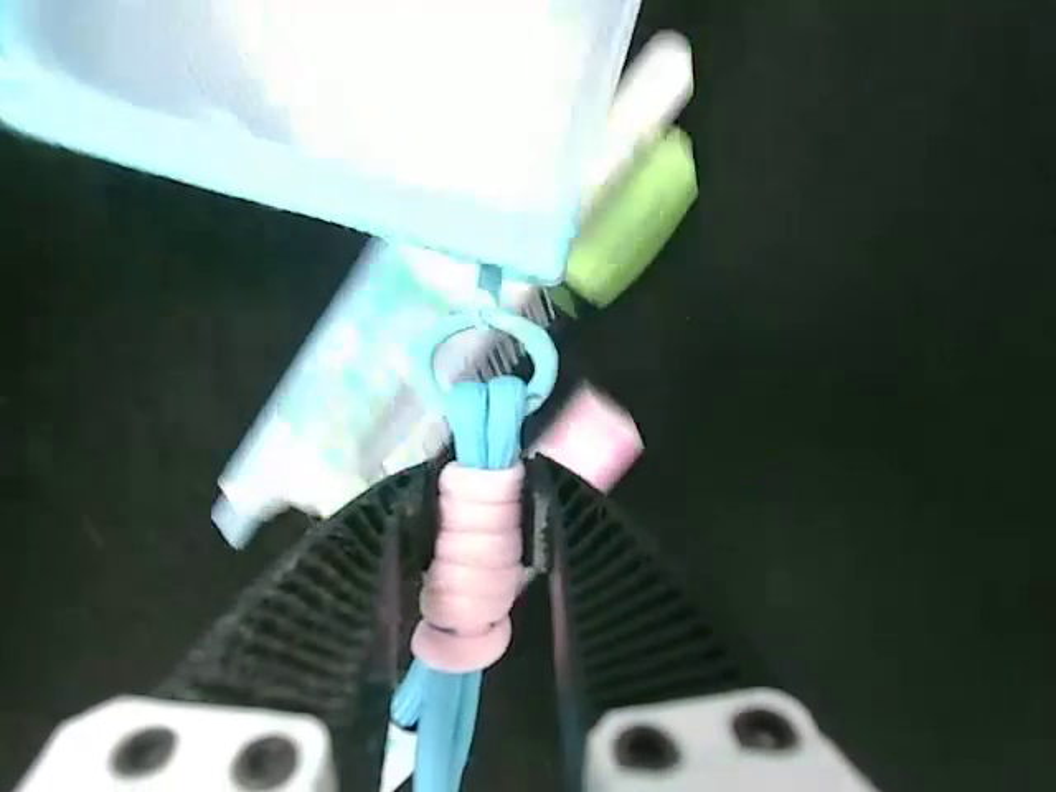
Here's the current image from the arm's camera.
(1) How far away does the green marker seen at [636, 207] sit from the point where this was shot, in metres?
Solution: 0.179 metres or so.
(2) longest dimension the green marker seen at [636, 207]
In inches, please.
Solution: close to 1.8 inches
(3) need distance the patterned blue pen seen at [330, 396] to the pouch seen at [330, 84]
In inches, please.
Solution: That's roughly 2.8 inches.
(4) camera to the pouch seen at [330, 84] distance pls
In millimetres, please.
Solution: About 172 millimetres from the camera.
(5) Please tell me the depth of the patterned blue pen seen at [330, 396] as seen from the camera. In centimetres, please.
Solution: Its depth is about 18.0 centimetres.
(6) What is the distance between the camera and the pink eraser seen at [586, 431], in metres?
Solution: The camera is 0.189 metres from the pink eraser seen at [586, 431].
